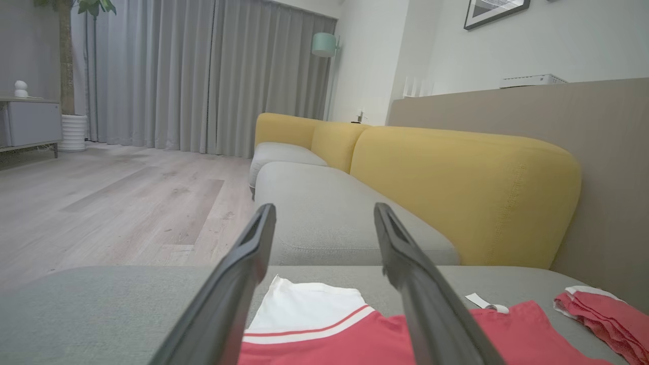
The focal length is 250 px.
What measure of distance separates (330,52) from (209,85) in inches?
63.88

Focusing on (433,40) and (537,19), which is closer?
(537,19)

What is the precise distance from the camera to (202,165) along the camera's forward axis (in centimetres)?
273.8

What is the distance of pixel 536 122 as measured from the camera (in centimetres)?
87.4

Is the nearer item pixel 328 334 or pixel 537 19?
pixel 328 334

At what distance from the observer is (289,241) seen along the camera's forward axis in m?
0.600

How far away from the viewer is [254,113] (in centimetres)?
346.6

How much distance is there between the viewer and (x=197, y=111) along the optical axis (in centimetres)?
325.5

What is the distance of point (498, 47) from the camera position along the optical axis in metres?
1.328

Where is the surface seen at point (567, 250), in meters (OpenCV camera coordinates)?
(0.762, 0.179, 0.742)

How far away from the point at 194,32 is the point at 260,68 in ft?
2.853

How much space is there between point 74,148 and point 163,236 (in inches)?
87.01

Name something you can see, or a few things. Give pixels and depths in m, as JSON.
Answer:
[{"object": "jersey", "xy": [329, 324], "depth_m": 0.291}]

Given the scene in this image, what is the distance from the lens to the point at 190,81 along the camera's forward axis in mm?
3135

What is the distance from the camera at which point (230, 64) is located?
3.208 meters

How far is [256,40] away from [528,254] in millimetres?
3653

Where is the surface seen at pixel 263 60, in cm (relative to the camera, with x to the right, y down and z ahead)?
(-81.2, -180.0, 331.0)

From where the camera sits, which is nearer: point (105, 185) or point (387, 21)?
point (105, 185)
